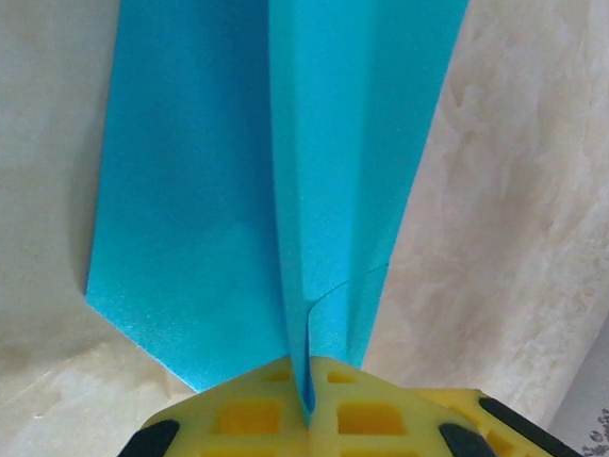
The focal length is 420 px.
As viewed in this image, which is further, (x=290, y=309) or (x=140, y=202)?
(x=290, y=309)

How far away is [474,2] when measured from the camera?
0.422 ft

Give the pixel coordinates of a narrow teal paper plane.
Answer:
(291, 146)

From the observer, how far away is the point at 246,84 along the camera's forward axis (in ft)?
0.283

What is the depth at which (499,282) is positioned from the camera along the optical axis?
233 millimetres

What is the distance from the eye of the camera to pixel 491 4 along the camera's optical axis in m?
0.135

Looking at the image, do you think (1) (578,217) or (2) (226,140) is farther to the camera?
(1) (578,217)

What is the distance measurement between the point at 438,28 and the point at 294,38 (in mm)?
54

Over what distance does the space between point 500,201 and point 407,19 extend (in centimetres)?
11.5

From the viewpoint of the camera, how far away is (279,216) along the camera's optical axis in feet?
0.348

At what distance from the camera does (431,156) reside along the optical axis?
144mm

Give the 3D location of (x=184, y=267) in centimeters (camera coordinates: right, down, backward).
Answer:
(-2.7, 0.9, -9.3)

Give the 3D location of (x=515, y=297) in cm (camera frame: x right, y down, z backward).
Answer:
(13.3, 4.3, -26.1)

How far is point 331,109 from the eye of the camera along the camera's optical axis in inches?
4.10

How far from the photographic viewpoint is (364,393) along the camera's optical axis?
0.072 m

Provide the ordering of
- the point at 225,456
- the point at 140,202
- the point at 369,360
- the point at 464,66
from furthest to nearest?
1. the point at 369,360
2. the point at 464,66
3. the point at 140,202
4. the point at 225,456

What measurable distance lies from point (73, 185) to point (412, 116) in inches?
3.72

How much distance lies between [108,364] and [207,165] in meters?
0.049
